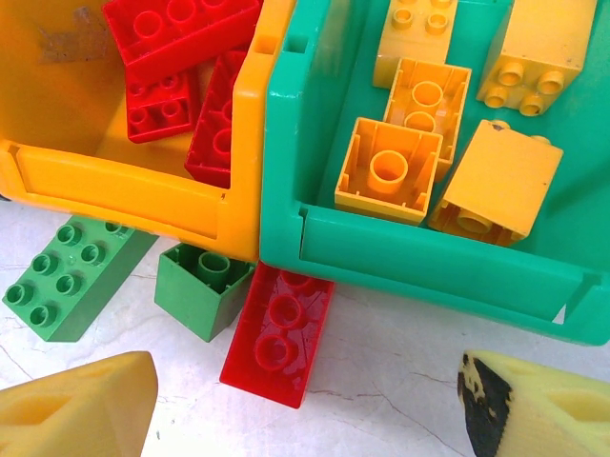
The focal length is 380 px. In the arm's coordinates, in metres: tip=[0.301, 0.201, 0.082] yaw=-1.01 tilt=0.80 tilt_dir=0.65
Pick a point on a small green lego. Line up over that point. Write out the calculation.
Small green lego: pixel (203, 290)
Where the gripper would land: (321, 366)
Gap right in the picture ≈ -0.043 m
Gap up in the picture ≈ 0.028 m
Picture right, in the arm's axes = (cos(yaw), sin(yaw)) = (cos(-1.01), sin(-1.01)) = (0.532, -0.847)
Picture up, in the arm's axes = (-sin(yaw), cos(yaw)) = (0.847, 0.532)
Move = gap right × picture right + gap up × picture up = -0.043 × (0.532, -0.847) + 0.028 × (0.847, 0.532) = (0.001, 0.051) m
Target = tip + move = (0.301, 0.201) + (0.001, 0.051) = (0.302, 0.252) m
Distance to move = √(0.001² + 0.051²) = 0.051 m
Lined up before moving (within 0.02 m)? 0.051 ≥ 0.02, so no
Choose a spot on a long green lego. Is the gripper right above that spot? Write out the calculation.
Long green lego: pixel (71, 276)
Where the gripper would land: (321, 366)
Gap right in the picture ≈ -0.103 m
Gap up in the picture ≈ 0.037 m
Picture right, in the arm's axes = (cos(yaw), sin(yaw)) = (cos(-1.01), sin(-1.01)) = (0.532, -0.847)
Picture up, in the arm's axes = (-sin(yaw), cos(yaw)) = (0.847, 0.532)
Move = gap right × picture right + gap up × picture up = -0.103 × (0.532, -0.847) + 0.037 × (0.847, 0.532) = (-0.023, 0.107) m
Target = tip + move = (0.301, 0.201) + (-0.023, 0.107) = (0.278, 0.308) m
Distance to move = √((-0.023)² + 0.107²) = 0.109 m
Lined up (within 0.02 m)? 0.109 ≥ 0.02, so no
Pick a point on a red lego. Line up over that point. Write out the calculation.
Red lego: pixel (278, 333)
Where the gripper would land: (321, 366)
Gap right in the picture ≈ -0.014 m
Gap up in the picture ≈ 0.013 m
Picture right, in the arm's axes = (cos(yaw), sin(yaw)) = (cos(-1.01), sin(-1.01)) = (0.532, -0.847)
Picture up, in the arm's axes = (-sin(yaw), cos(yaw)) = (0.847, 0.532)
Move = gap right × picture right + gap up × picture up = -0.014 × (0.532, -0.847) + 0.013 × (0.847, 0.532) = (0.004, 0.019) m
Target = tip + move = (0.301, 0.201) + (0.004, 0.019) = (0.305, 0.220) m
Distance to move = √(0.004² + 0.019²) = 0.019 m
Lined up before moving (within 0.02 m)? 0.019 < 0.02, so yes
